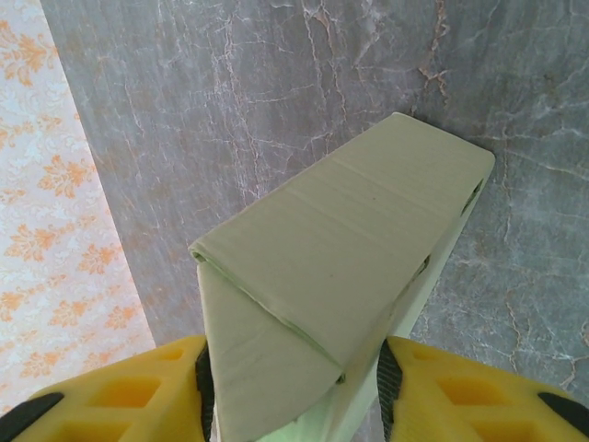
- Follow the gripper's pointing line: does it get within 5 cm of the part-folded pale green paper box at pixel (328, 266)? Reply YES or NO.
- YES
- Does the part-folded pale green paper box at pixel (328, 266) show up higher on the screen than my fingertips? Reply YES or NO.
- YES
